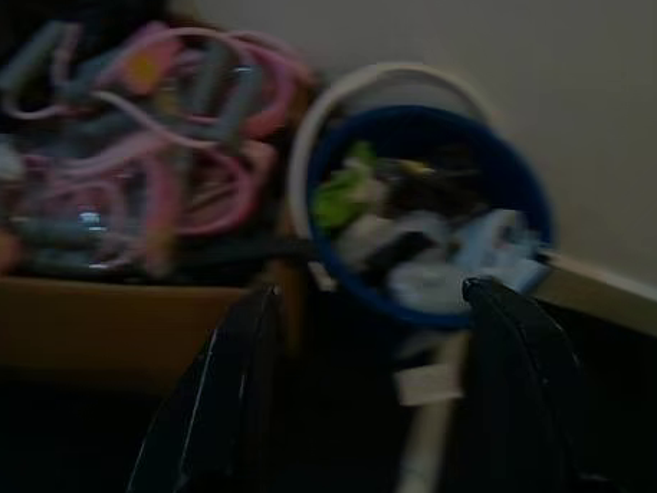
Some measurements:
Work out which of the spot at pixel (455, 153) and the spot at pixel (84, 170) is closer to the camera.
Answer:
the spot at pixel (84, 170)
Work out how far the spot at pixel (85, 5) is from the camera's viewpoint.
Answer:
71.9 cm
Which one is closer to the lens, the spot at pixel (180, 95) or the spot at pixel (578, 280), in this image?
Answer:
the spot at pixel (180, 95)
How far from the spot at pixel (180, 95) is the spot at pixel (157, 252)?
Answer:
19.7 cm
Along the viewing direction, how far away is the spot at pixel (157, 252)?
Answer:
59.0 cm
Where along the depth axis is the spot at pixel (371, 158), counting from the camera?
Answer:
73.6 cm
